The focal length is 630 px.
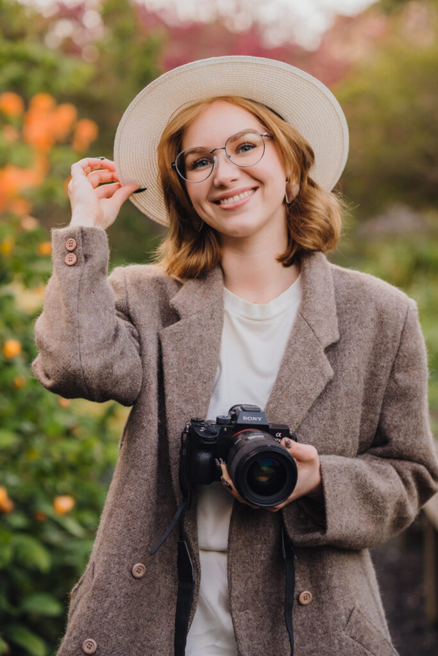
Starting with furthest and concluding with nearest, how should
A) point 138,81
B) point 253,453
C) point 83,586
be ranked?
point 138,81 > point 83,586 > point 253,453

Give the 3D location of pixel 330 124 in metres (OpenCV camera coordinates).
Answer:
(0.32, -0.58, 1.80)

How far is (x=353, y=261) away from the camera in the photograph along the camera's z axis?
31.1 ft

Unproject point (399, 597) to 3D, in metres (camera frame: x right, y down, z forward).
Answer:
(1.05, 1.57, 3.68)

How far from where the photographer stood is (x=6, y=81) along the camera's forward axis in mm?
2879

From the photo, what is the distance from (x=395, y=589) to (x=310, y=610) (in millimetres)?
2561

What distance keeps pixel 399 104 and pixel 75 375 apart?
7967 millimetres

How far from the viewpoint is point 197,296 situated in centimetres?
168

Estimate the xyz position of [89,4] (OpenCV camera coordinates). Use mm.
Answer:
(-1792, -4484, 8727)

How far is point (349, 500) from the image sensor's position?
60.3 inches

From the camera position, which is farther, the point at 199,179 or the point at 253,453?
the point at 199,179

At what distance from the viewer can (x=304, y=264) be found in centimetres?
176

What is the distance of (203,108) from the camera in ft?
5.48

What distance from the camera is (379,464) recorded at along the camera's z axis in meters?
1.62

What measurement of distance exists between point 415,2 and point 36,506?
1038cm

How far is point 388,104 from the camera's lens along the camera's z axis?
328 inches

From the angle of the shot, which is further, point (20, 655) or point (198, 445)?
point (20, 655)

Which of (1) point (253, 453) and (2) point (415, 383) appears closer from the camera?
(1) point (253, 453)

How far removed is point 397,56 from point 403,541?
6.40 metres

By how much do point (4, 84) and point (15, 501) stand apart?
75.1 inches

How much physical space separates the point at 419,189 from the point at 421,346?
7971 mm

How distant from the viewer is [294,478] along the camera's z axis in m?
1.35

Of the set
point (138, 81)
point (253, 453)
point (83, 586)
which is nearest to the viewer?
point (253, 453)
